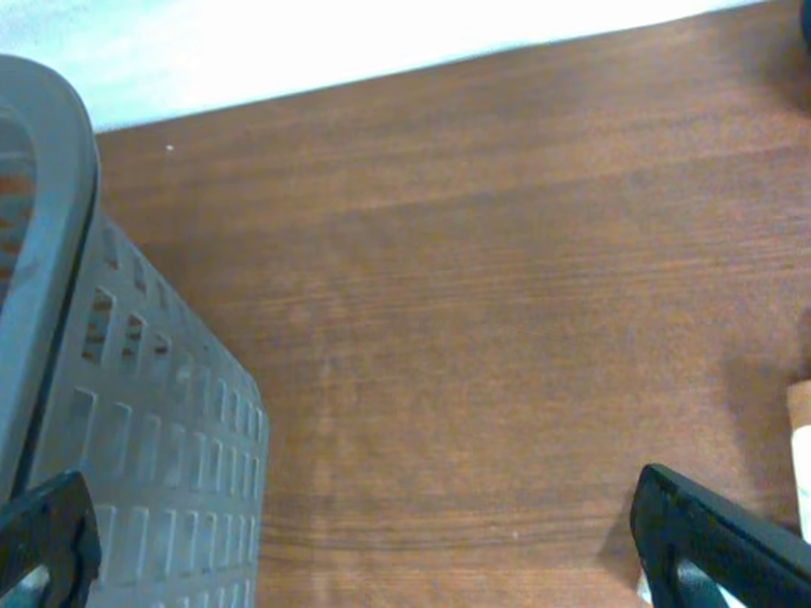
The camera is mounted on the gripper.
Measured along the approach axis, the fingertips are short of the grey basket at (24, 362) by 2 inches.
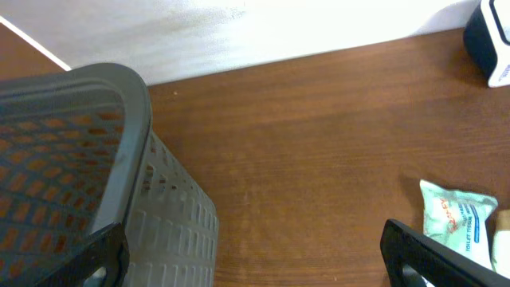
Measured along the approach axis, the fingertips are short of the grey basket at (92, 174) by 10 inches.
